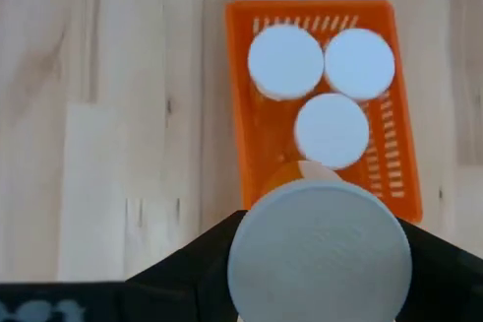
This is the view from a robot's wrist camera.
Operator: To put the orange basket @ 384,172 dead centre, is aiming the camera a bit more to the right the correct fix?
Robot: yes
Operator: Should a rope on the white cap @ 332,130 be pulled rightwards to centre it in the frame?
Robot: no
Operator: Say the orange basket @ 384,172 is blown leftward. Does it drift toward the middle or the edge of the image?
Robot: the middle
